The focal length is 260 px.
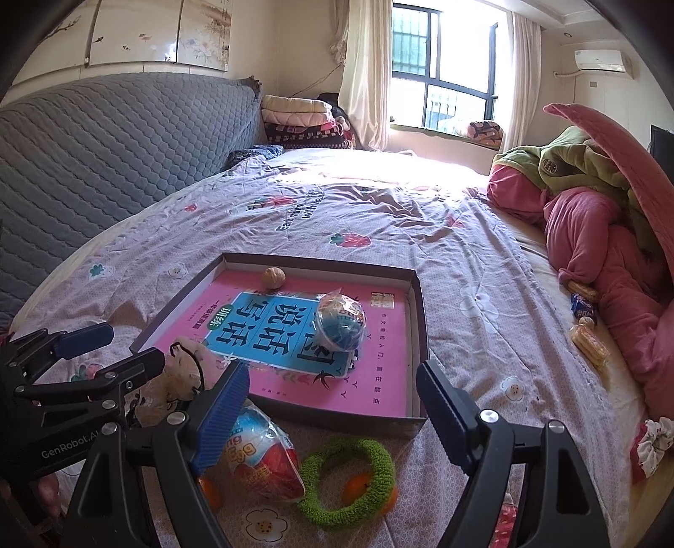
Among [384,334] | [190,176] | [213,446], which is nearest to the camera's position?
[213,446]

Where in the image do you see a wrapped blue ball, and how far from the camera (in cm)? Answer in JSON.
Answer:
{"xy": [340, 321], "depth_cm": 23.6}

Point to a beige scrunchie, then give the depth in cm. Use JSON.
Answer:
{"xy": [185, 375], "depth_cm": 16.8}

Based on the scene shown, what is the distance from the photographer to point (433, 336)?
0.959 feet

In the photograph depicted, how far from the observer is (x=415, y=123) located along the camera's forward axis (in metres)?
2.695

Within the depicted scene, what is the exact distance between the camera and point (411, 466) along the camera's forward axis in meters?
0.172

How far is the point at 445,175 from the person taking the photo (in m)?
0.980

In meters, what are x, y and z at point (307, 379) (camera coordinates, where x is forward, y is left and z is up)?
(0.238, 0.026, -0.081)

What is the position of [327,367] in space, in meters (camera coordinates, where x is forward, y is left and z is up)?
(0.252, 0.007, -0.072)

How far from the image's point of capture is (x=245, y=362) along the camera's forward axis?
25.0cm

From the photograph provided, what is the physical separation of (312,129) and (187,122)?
1019 millimetres

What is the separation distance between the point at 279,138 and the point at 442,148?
1.752 meters

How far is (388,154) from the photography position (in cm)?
136.5

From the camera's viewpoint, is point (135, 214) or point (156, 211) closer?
point (156, 211)

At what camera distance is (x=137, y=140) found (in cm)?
59.3

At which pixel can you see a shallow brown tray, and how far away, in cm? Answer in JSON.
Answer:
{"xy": [415, 337], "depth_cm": 27.2}

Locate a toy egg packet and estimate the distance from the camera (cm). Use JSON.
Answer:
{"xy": [263, 458], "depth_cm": 13.5}

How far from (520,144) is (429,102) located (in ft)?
4.326

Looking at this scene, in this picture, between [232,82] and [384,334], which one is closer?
[384,334]

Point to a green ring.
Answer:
(350, 481)

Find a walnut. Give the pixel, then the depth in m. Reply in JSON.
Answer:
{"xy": [274, 277], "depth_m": 0.344}

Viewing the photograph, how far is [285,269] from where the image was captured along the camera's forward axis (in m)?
0.385

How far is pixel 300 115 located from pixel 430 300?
5.911 ft
